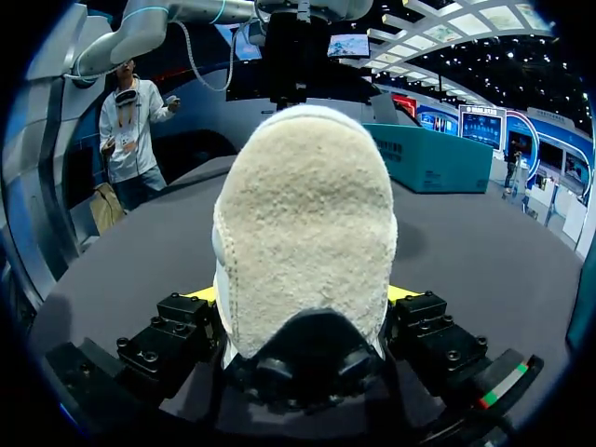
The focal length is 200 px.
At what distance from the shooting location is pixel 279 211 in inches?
2.38

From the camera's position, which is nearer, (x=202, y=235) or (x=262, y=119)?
(x=202, y=235)

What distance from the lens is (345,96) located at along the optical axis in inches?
89.07

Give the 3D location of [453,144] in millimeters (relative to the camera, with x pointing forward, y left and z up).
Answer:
(324, -333, 155)

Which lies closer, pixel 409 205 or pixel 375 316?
pixel 375 316

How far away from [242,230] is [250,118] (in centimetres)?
256.2

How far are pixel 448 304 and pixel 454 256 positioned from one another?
82 mm

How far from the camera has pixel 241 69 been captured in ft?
6.544

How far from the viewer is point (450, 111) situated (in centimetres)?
388.9

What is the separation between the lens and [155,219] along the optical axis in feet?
0.890

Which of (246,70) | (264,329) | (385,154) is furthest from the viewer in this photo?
(246,70)

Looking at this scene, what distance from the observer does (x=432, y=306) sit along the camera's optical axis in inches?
2.61

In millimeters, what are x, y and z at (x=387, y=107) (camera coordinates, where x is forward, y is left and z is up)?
(693, -361, 455)

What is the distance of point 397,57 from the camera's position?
358.9cm

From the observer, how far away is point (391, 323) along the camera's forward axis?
0.252 ft

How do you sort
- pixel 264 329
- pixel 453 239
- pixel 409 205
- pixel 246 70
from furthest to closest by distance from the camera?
1. pixel 246 70
2. pixel 409 205
3. pixel 453 239
4. pixel 264 329

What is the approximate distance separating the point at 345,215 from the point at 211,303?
2.99 inches

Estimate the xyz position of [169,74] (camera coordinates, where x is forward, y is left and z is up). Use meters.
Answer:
(1.824, 1.957, 2.064)

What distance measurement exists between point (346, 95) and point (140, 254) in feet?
9.074

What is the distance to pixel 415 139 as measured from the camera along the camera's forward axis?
1.130 ft

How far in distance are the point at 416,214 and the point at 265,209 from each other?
29.1 cm

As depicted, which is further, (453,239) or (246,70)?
(246,70)

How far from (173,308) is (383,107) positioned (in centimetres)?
93.9
